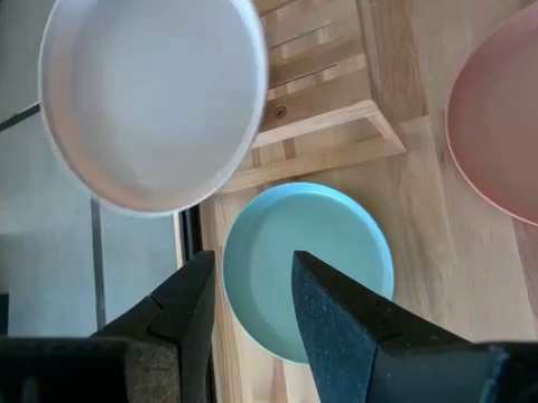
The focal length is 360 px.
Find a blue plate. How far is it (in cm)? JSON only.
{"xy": [302, 217], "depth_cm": 39.8}
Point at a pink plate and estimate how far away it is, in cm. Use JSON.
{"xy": [516, 99], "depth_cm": 30.1}
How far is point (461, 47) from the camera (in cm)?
32.5
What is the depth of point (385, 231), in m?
0.351
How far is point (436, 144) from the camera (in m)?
0.331
